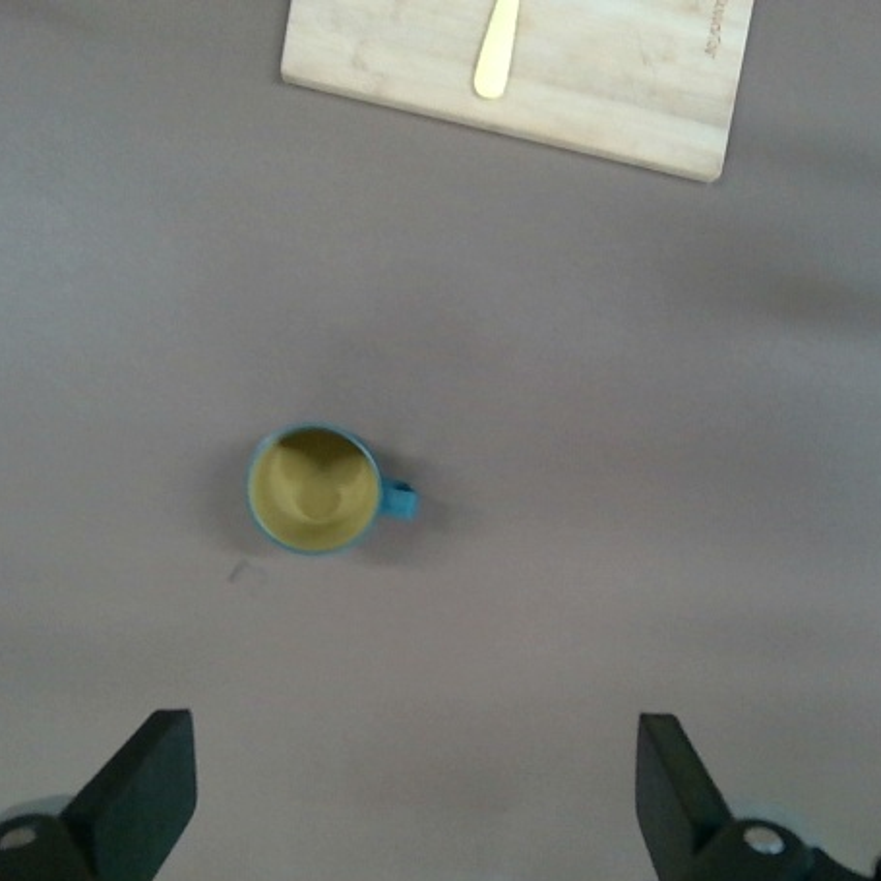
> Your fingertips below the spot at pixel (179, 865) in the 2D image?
no
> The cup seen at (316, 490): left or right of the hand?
left
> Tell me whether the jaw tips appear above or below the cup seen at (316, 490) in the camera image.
below
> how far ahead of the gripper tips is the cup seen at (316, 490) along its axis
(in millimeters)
roughly 390 millimeters
